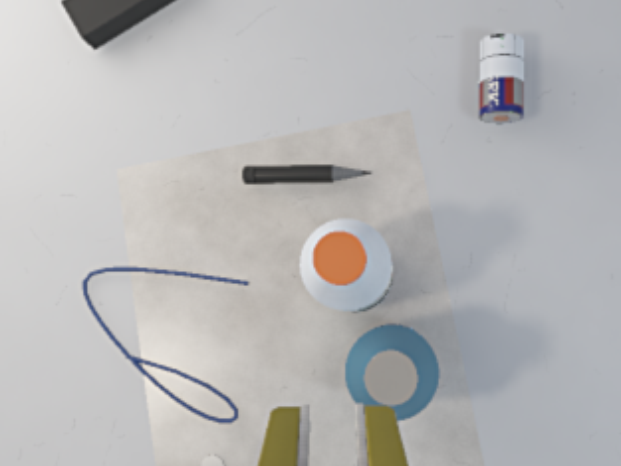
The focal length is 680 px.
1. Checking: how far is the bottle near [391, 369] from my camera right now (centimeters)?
38.7 cm
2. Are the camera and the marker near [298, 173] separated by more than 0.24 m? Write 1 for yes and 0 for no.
1
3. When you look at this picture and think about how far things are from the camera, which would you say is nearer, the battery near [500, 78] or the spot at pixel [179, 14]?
the battery near [500, 78]
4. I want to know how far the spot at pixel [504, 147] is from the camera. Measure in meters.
0.525 m
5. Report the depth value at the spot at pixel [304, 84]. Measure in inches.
21.8 in
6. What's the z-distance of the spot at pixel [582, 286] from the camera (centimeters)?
50.5 cm
